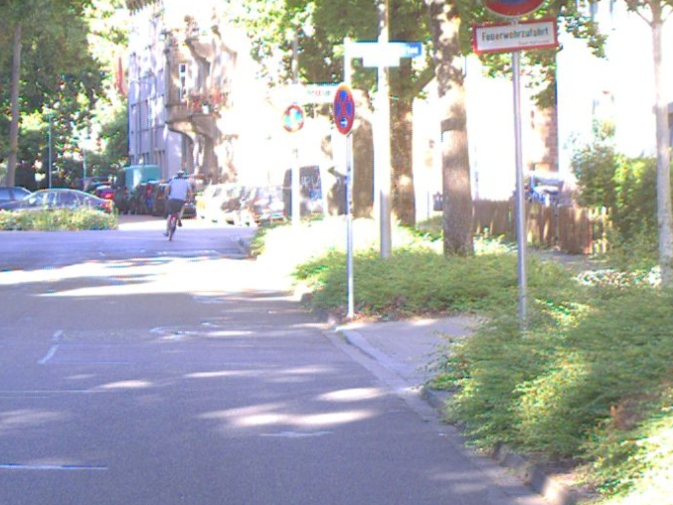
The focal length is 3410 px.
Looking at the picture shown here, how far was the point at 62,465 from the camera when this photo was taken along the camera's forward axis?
18.8 metres

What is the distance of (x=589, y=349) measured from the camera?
64.2 feet

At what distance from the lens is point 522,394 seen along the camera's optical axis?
19842mm

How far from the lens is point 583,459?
17.8m

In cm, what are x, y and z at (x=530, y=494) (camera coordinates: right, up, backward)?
(96, -120, -1698)

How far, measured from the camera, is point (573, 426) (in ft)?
59.7

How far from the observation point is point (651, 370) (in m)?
17.8

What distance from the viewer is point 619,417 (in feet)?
57.7

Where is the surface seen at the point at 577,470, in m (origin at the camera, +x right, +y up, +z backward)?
(1.23, -1.11, -17.45)

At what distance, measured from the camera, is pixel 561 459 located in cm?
1790

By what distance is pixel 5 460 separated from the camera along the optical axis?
18.8 m

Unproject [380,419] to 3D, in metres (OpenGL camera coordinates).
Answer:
(0.28, -1.07, -22.16)
